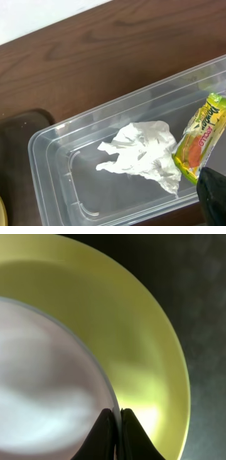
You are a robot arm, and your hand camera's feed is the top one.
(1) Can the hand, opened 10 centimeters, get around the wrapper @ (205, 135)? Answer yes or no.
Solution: Yes.
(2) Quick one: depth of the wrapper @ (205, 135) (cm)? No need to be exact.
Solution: Roughly 28 centimeters.
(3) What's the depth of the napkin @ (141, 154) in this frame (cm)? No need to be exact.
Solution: Roughly 29 centimeters.
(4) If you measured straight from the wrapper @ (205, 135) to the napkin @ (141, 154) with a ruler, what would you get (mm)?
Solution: Roughly 92 millimeters.
